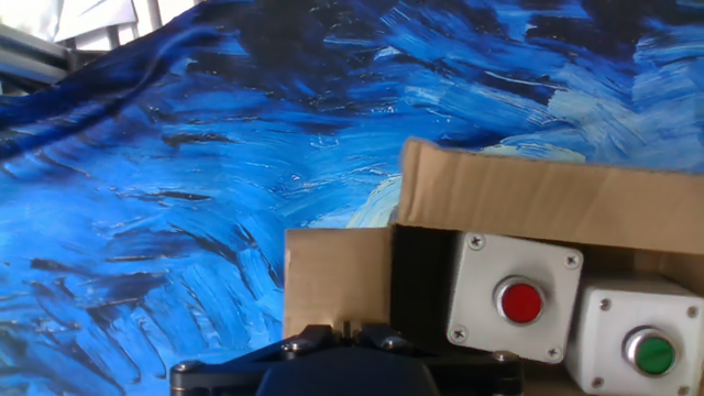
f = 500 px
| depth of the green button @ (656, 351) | 301 millimeters |
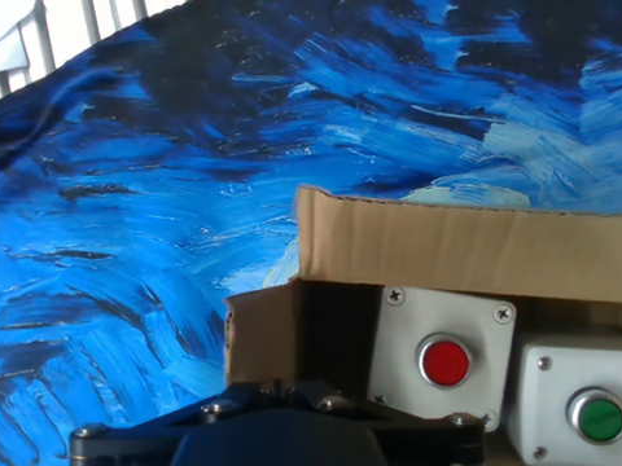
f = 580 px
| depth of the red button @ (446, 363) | 314 millimeters |
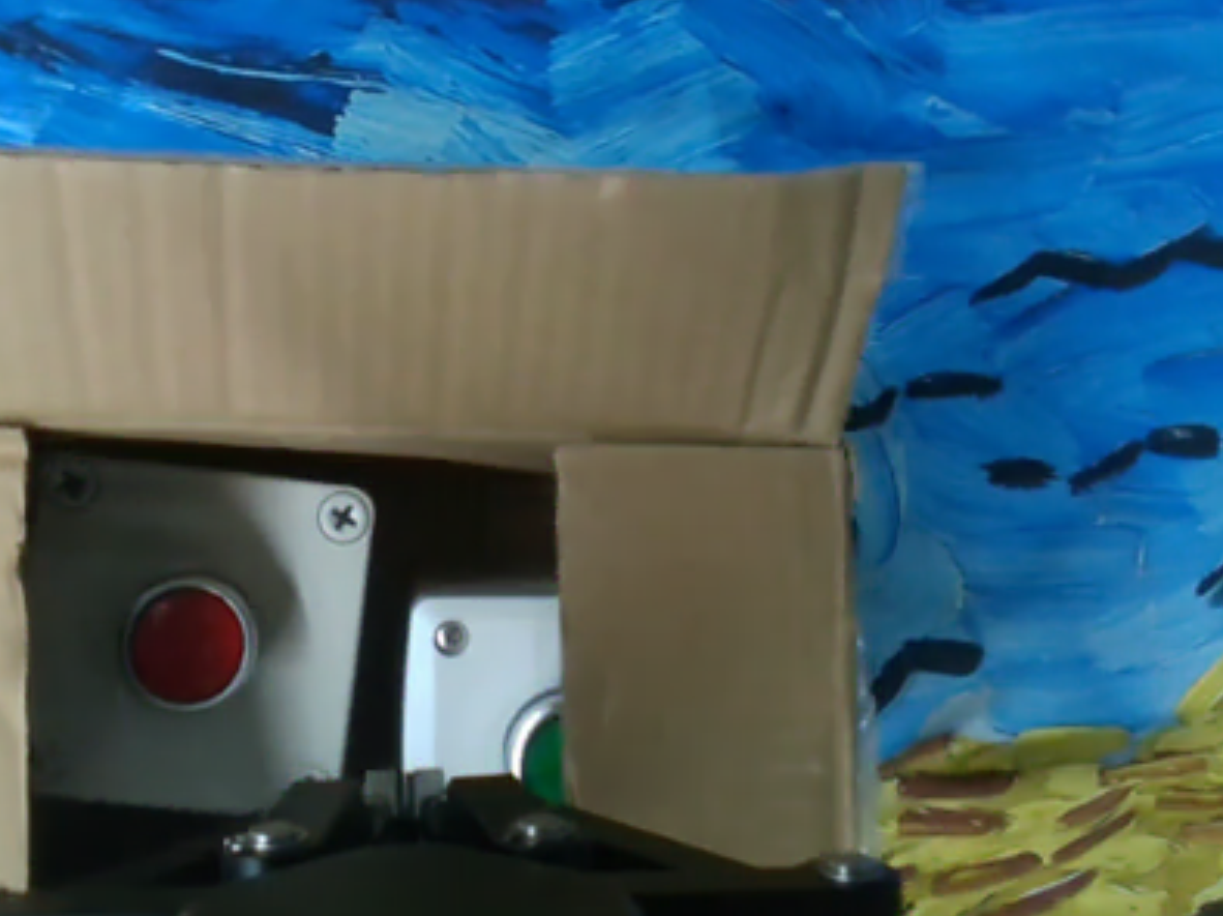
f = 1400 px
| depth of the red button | 297 millimeters |
